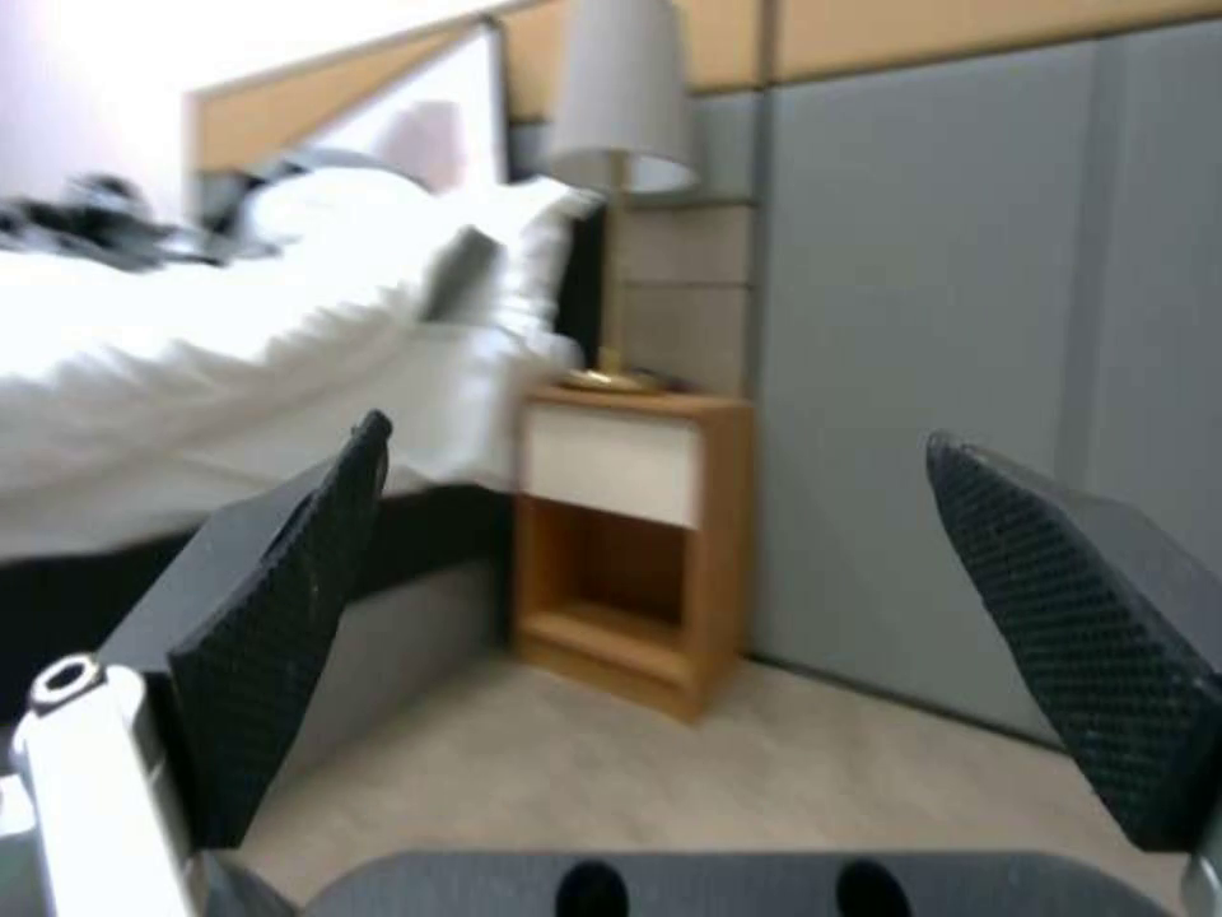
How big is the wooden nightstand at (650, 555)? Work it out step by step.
True size ≈ 48.3 cm
Edge pixels: (518, 549), (750, 561)
Size in pixels = √((750 - 518)² + (561 - 549)²) = 232 px
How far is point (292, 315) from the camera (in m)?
0.799
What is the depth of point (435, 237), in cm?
106.6
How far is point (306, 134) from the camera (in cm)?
186.2
